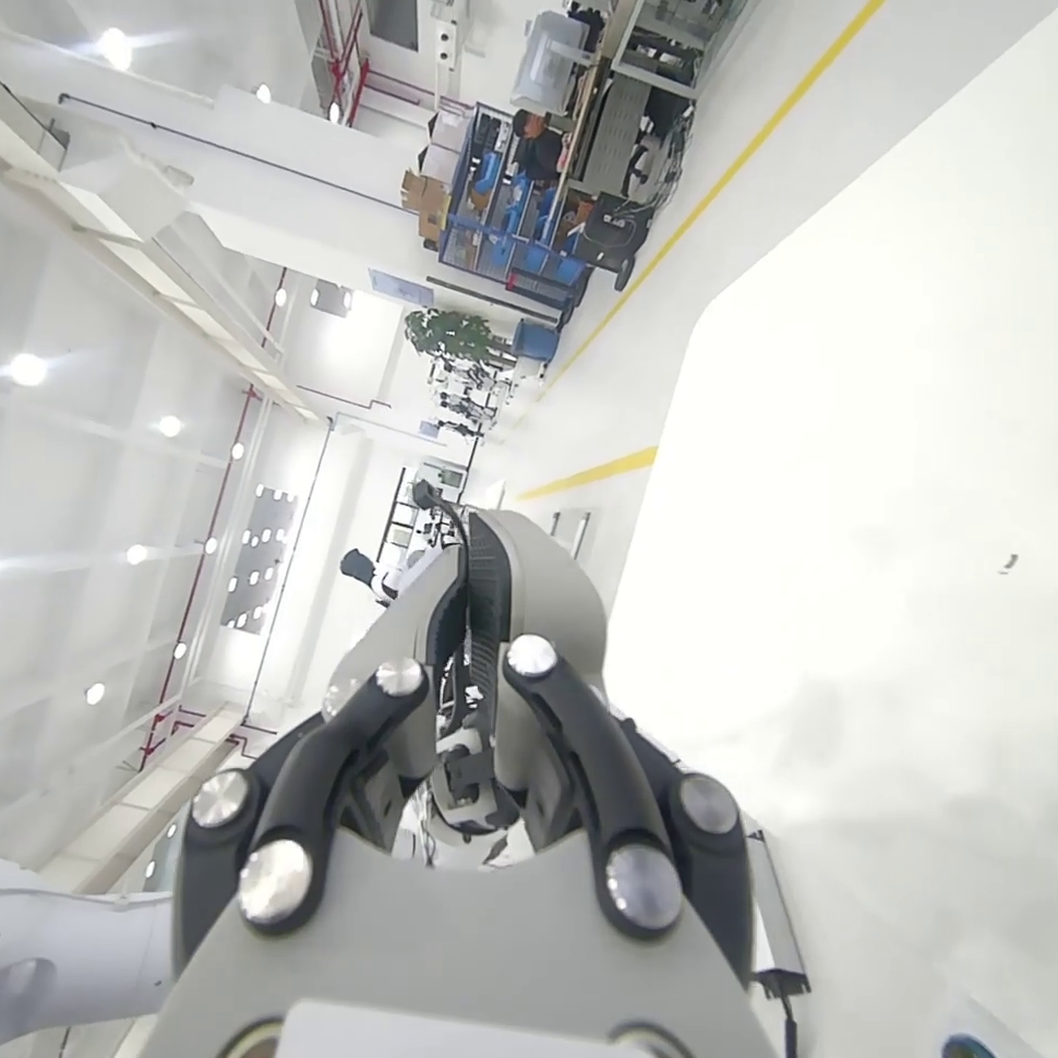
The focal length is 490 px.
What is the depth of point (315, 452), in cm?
716.8
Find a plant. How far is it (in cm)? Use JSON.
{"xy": [437, 334], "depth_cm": 524.8}
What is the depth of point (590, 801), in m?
0.067
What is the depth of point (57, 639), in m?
5.003
